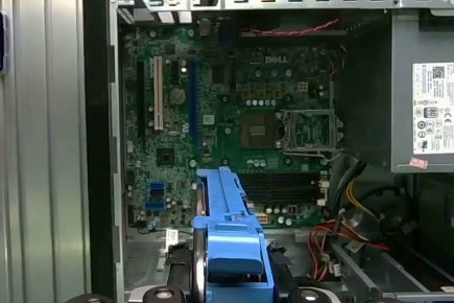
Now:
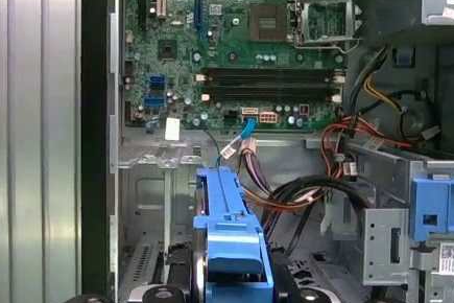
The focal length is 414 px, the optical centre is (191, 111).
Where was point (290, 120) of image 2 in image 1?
[280, 220]
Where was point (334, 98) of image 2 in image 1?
[319, 202]
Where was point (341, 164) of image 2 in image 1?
[327, 263]
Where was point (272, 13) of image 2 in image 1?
[262, 121]
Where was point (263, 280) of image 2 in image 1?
on the gripper
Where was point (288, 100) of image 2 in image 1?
[277, 202]
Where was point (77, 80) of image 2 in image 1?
[83, 183]
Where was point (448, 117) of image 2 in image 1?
[424, 216]
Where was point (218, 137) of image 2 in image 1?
hidden
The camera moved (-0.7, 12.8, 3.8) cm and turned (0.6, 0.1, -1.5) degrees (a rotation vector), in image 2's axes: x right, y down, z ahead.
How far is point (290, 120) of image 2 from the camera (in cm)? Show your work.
Same point in image 1: (280, 220)
Lens distortion: small
With the camera's turn undone = (280, 220) rotated by (-0.6, -0.1, 1.5) degrees = (277, 227)
Parallax in y = 227 - 120 = 107 px
Pixels from centre = 227 - 111 = 116 px
Depth = (focal length * move down - pixels from centre * move ahead) / parallax = (414 * 12.8 - 116 * 3.8) / 107 = (5299.2 - 440.8) / 107 = 4858.4 / 107 = 45.4 cm
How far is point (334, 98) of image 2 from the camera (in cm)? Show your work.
Same point in image 1: (319, 202)
Lens distortion: small
With the camera's turn undone = (319, 202) rotated by (-0.6, -0.1, 1.5) degrees = (316, 210)
Parallax in y = 210 - 98 = 112 px
Pixels from centre = 210 - 111 = 99 px
Depth = (focal length * move down - pixels from centre * move ahead) / parallax = (414 * 12.8 - 99 * 3.8) / 112 = (5299.2 - 376.2) / 112 = 4923 / 112 = 44.0 cm
